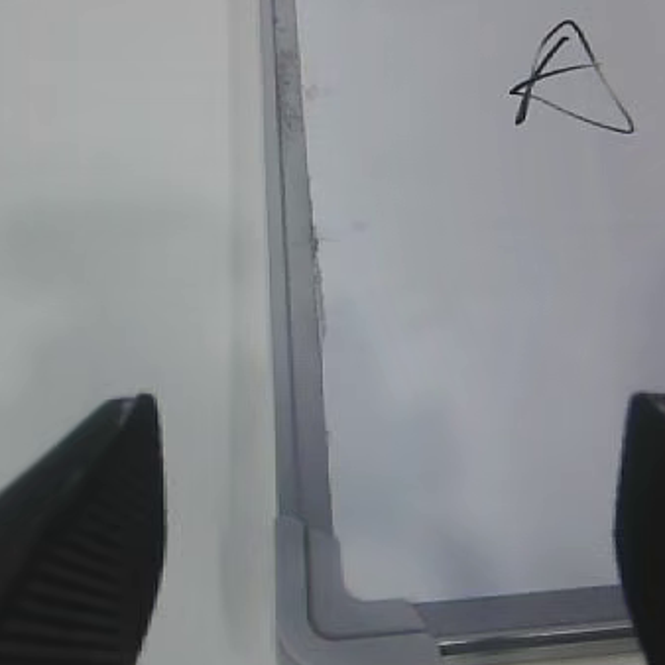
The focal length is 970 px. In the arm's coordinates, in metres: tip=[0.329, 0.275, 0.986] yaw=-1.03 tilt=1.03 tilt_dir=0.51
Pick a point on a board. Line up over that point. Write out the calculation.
Board: pixel (335, 597)
Spot straight below the gripper: below the picture
Error right in the picture: about -0.002 m
Error up in the picture: about 0.029 m
Picture right, in the arm's axes = (cos(yaw), sin(yaw)) = (cos(-1.03), sin(-1.03)) = (0.515, -0.857)
Picture up, in the arm's axes = (-sin(yaw), cos(yaw)) = (0.857, 0.515)
Move = error right * picture right + error up * picture up = -0.002 * (0.515, -0.857) + 0.029 * (0.857, 0.515) = (0.024, 0.017) m
Goal = tip + move = (0.329, 0.275) + (0.024, 0.017) = (0.353, 0.292) m
Distance to move = sqrt(0.024^2 + 0.017^2) = 0.029 m
Lined up already (within 0.02 m)? 0.029 >= 0.02, so no
